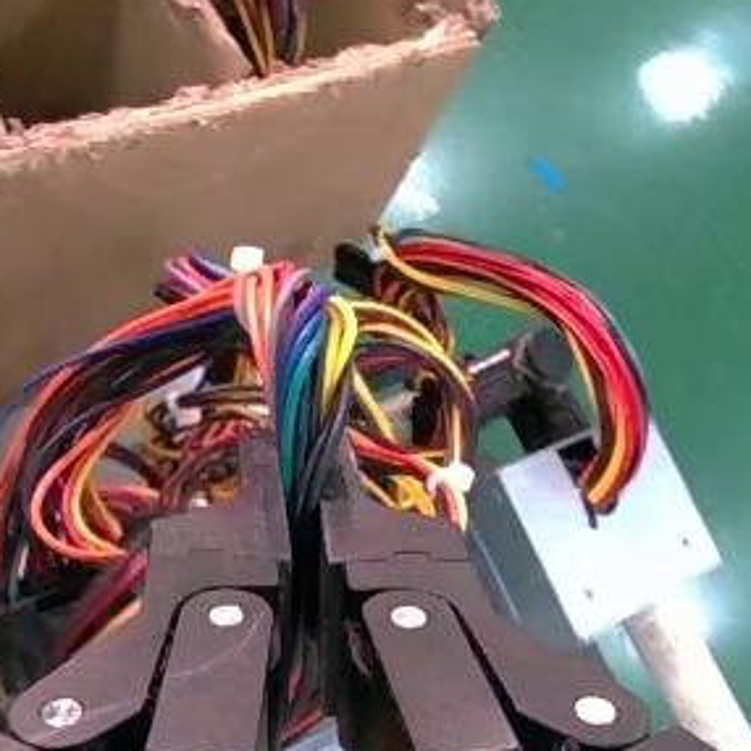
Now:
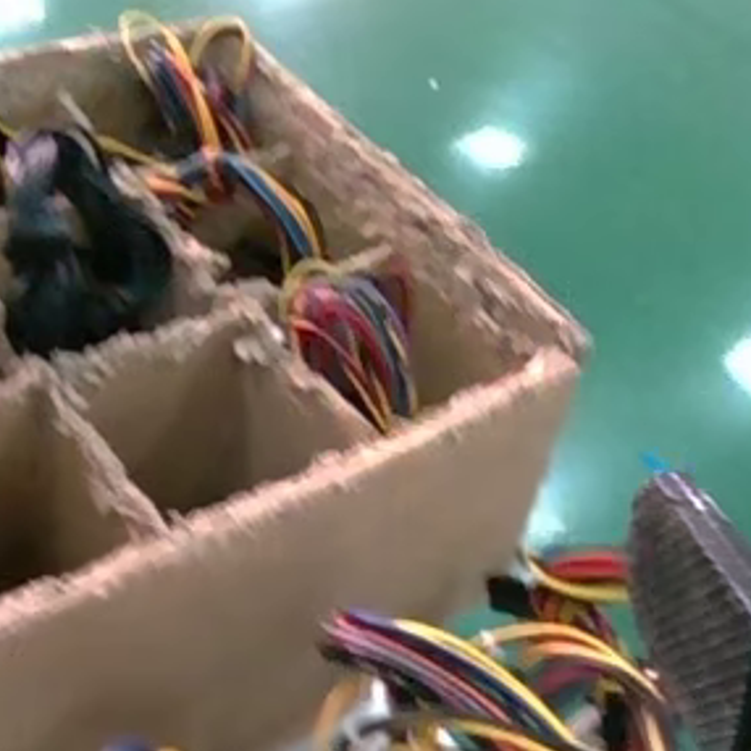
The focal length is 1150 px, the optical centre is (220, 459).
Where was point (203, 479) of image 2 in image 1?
[63, 87]
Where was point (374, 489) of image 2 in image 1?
[236, 132]
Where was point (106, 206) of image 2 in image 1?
out of view
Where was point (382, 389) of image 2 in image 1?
[268, 24]
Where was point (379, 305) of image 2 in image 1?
out of view
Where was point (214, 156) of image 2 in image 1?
out of view
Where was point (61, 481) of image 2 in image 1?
out of view
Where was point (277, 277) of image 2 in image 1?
out of view
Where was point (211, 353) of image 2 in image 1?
out of view
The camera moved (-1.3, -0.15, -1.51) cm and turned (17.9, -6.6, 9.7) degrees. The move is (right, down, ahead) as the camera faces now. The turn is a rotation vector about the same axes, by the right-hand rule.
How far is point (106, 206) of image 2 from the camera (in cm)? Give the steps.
Same point in image 1: out of view, so can't triangulate
Depth ≈ 47.8 cm
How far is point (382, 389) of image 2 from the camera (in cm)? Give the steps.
Same point in image 1: (268, 24)
Lens distortion: small
With the camera's turn undone = (268, 24) rotated by (-17.9, 6.6, -9.7) degrees = (354, 387)
Shift in x = 354 − 382 = -28 px
Pixels from centre = 354 − 220 = 134 px
Depth = (focal length × move right − pixels from centre × move ahead) / shift = (1150 × (-1.3) − 134 × (-1.51)) / (-28) = (-1495 − (-202.34)) / (-28) = -1292.66 / (-28) = 46.2 cm
